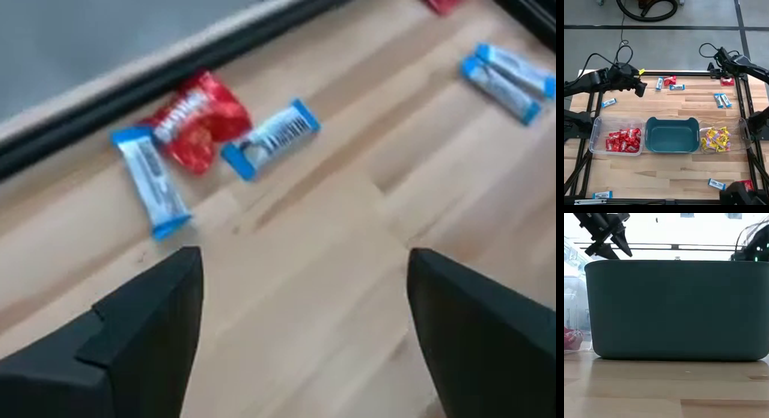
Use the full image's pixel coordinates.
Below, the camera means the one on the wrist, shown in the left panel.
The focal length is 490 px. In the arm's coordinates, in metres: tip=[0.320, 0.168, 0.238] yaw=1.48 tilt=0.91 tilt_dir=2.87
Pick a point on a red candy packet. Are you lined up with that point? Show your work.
Red candy packet: at (201, 124)
Where the gripper would land if it went straight down: (196, 410)
Gap right in the image: about -0.014 m
Gap up in the image: about 0.208 m
Image right, in the arm's axes = (cos(yaw), sin(yaw)) = (cos(1.48), sin(1.48)) = (0.091, 0.996)
Image up, in the arm's axes = (-sin(yaw), cos(yaw)) = (-0.996, 0.091)
Move = gap right * image right + gap up * image up = -0.014 * (0.091, 0.996) + 0.208 * (-0.996, 0.091) = (-0.208, 0.005) m
New position = tip + move = (0.320, 0.168) + (-0.208, 0.005) = (0.112, 0.173) m
Distance to move = sqrt((-0.208)^2 + 0.005^2) = 0.208 m
Lined up (within 0.02 m)? 0.208 >= 0.02, so no
